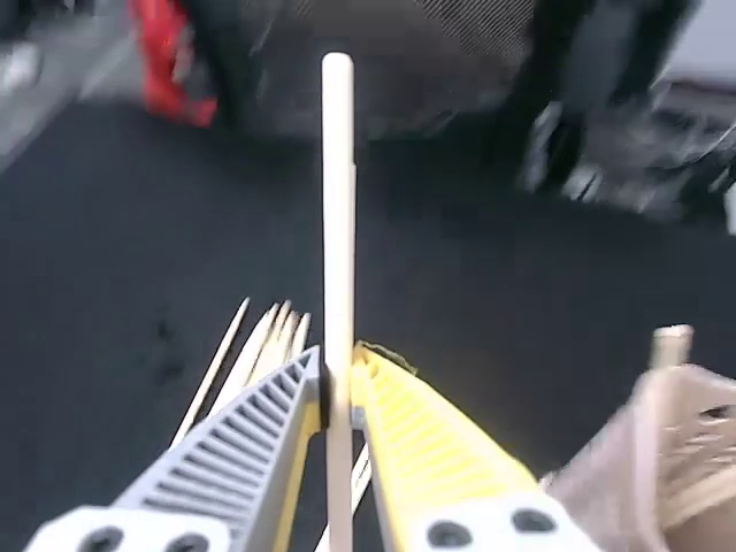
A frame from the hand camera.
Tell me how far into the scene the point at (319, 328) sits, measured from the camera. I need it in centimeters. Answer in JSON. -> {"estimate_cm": 38.2}
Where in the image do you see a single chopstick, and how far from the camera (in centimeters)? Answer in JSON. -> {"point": [337, 174], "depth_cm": 12.1}
